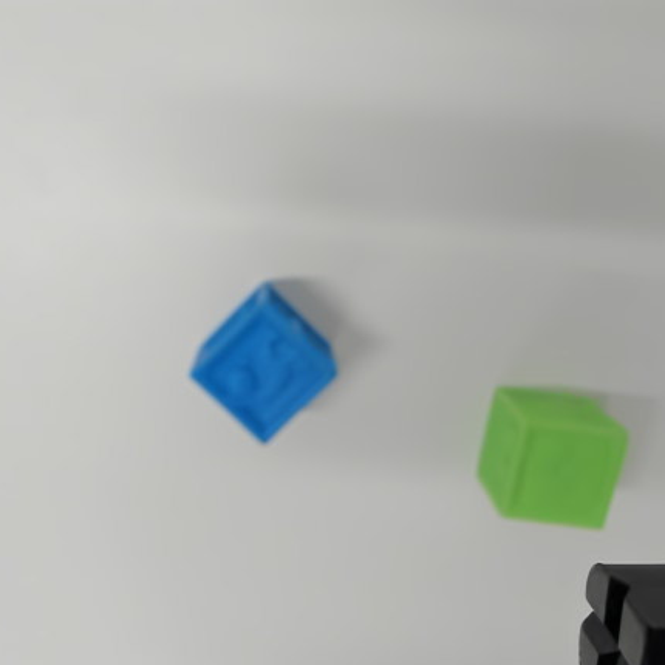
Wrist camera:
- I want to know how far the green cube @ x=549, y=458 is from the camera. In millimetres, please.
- 401 millimetres
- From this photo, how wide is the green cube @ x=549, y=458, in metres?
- 0.076 metres
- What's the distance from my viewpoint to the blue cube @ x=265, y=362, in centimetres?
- 39.0 centimetres
